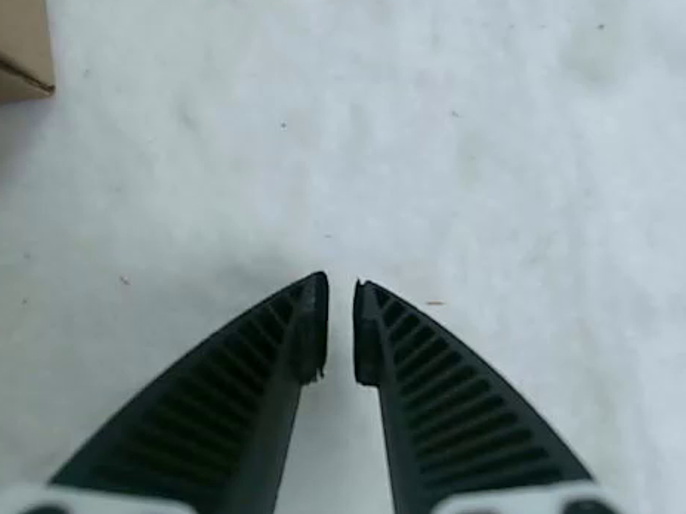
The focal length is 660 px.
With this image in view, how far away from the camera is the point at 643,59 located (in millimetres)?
179

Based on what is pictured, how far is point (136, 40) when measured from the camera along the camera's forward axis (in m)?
0.173

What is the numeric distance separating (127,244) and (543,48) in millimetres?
121

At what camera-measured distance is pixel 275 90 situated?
17.4 cm

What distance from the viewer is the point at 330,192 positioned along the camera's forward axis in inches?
6.82

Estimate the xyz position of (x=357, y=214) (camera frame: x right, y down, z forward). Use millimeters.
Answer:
(4, -11, 173)

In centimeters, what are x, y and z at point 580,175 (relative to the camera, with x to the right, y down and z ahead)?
(6.4, -2.2, 17.7)

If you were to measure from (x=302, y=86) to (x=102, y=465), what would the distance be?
11.3 cm

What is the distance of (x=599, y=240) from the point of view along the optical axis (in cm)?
17.6

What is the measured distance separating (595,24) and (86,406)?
166mm

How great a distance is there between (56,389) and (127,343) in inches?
0.77

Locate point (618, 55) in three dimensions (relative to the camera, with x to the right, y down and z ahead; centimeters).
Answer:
(7.6, -5.5, 17.9)

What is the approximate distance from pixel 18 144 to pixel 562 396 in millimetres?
153

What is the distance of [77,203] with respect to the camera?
6.69 inches

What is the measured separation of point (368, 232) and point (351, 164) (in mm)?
19

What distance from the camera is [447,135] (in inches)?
6.92

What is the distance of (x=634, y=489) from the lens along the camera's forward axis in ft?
0.566

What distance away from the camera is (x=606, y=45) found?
17.9cm
